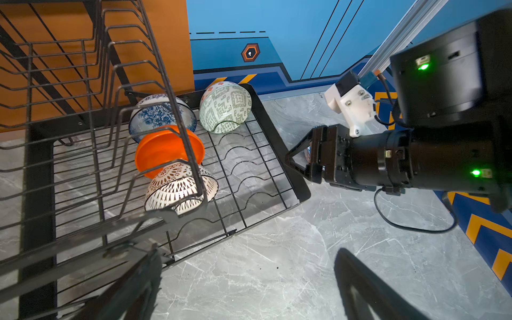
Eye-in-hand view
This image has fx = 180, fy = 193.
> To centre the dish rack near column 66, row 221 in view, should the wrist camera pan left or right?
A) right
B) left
B) left
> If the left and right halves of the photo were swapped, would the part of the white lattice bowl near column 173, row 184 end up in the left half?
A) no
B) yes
A) no
